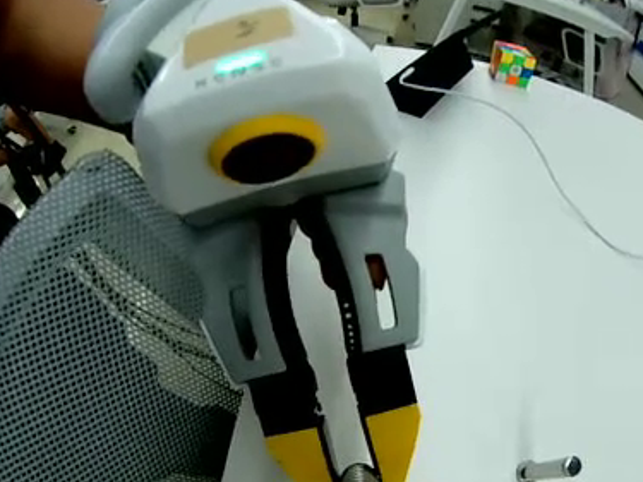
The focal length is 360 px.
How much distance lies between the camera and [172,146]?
0.249ft

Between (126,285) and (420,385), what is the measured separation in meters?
0.191

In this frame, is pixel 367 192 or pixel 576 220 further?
pixel 576 220

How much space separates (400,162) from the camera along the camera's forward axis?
0.353m

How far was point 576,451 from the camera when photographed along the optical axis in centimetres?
16.9

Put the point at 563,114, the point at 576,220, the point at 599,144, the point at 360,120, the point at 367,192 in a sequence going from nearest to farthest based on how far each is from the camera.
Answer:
the point at 360,120, the point at 367,192, the point at 576,220, the point at 599,144, the point at 563,114

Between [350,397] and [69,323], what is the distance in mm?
175

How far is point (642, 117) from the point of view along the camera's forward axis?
181.9 centimetres

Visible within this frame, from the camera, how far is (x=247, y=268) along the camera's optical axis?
12.3cm

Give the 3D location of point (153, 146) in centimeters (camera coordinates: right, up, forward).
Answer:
(-3.9, 2.3, 7.6)

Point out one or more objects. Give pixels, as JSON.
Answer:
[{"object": "grey mesh chair", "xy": [83, 409]}]

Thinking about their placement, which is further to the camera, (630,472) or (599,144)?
(599,144)

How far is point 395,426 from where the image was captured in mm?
111

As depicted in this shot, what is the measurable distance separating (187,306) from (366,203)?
147 mm

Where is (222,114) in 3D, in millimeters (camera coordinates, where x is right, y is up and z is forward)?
(-21, 28, 72)

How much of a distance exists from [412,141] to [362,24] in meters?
2.739

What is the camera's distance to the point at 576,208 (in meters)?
0.306

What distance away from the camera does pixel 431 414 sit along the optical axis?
20.1 centimetres
